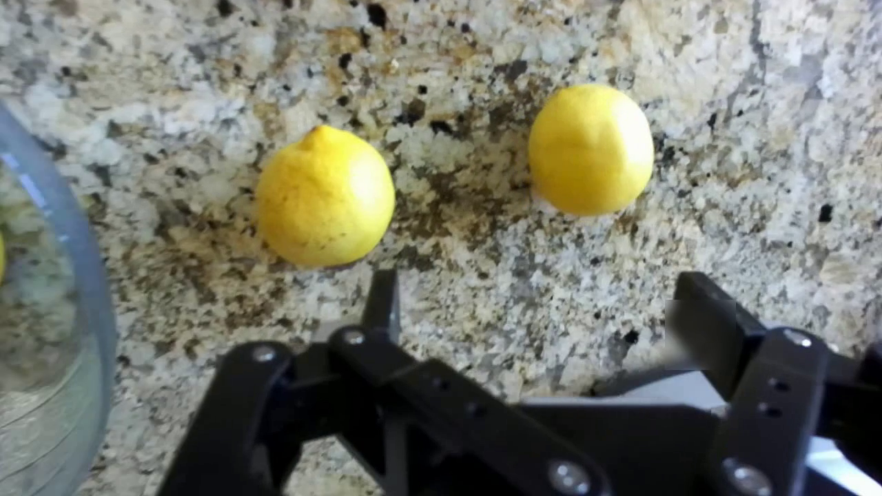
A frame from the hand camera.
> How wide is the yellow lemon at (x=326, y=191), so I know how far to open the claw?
Probably around 6.5 cm.
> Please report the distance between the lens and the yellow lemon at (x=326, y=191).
The camera is 21.7 cm from the yellow lemon at (x=326, y=191).
